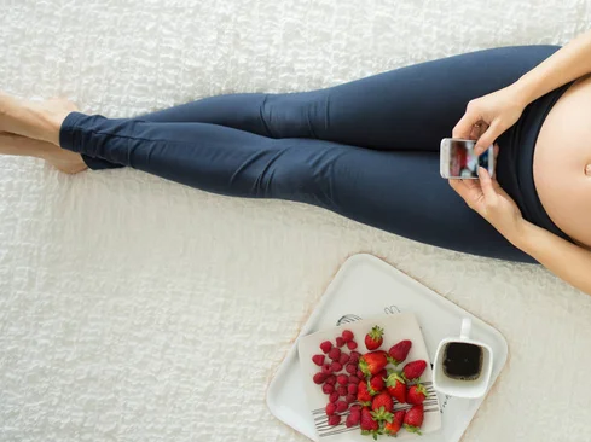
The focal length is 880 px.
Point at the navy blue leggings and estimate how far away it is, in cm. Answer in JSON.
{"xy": [325, 147], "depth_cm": 156.9}
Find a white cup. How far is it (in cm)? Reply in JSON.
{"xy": [462, 384], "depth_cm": 162.1}
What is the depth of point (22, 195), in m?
1.753
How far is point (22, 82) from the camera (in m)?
1.747
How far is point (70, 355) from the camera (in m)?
1.771
